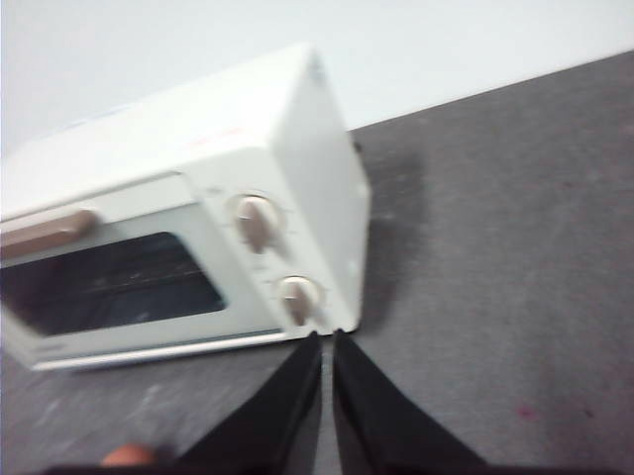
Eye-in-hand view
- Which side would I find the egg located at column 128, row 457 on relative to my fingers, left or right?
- Left
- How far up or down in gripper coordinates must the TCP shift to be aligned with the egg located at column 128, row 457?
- Down by 20.1 cm
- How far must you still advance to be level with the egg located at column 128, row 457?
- 14.6 cm
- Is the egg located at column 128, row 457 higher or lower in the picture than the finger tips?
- Lower
